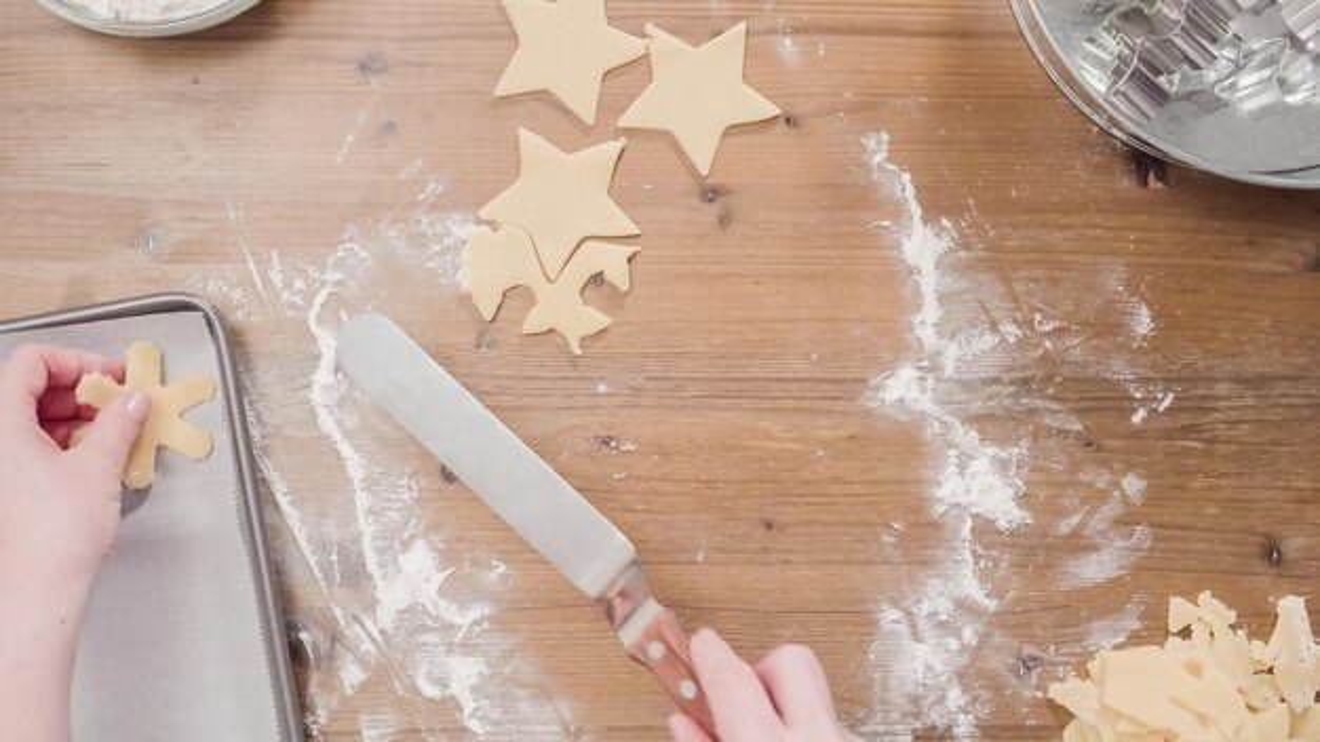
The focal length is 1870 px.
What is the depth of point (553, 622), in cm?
95.3
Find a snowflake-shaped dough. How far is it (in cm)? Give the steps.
Location: (161, 412)
Opposite edges: (125, 355), (192, 460)
Apparent span = sqrt((192 - 125)**2 + (460 - 355)**2) = 125 px
True span ~ 6.4 cm
Distance = focal length * true span / apparent span = 1870 * 6.4 / 125 = 95.7 cm
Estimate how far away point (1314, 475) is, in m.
0.984
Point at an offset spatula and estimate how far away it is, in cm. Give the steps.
Location: (523, 496)
Opposite edges: (355, 319), (713, 732)
Apparent span = sqrt((713 - 355)**2 + (732 - 319)**2) = 547 px
True span ~ 27.4 cm
Distance = focal length * true span / apparent span = 1870 * 27.4 / 547 = 93.7 cm
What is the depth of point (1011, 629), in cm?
96.5
